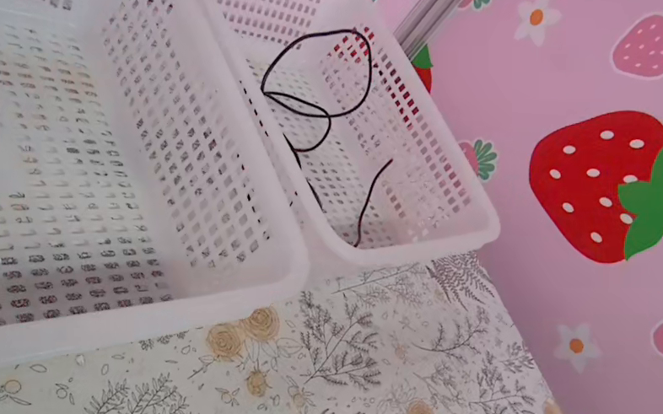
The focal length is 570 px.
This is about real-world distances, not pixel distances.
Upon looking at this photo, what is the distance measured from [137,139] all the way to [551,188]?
515mm

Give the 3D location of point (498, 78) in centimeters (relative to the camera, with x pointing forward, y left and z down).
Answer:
(79.2, -23.1, -15.8)

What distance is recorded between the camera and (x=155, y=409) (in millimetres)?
370

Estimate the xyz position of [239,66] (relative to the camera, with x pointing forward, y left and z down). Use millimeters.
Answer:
(460, 71, -99)

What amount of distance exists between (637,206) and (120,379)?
588 millimetres

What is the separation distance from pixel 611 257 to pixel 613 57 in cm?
22.3

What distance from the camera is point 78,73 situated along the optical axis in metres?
0.496

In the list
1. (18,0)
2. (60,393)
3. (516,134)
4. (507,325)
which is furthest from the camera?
(516,134)

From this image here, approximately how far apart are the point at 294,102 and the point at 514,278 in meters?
0.375

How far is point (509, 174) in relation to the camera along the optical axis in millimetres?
778

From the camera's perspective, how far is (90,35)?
52.2cm

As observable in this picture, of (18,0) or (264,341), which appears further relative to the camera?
(18,0)

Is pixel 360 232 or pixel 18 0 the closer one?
pixel 18 0

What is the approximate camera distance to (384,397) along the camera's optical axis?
496 millimetres

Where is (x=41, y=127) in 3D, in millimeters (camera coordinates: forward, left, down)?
(443, 216, -52)

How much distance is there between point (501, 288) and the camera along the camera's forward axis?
0.784 m

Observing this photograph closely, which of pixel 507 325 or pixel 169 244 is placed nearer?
pixel 169 244

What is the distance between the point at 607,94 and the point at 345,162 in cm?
32.7

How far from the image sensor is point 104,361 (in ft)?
1.215

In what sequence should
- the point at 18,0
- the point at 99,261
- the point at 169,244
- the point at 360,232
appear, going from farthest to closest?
the point at 360,232 → the point at 18,0 → the point at 169,244 → the point at 99,261

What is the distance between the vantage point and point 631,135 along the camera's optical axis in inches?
26.20

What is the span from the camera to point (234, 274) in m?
0.407

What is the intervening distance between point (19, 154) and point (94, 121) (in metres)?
0.073
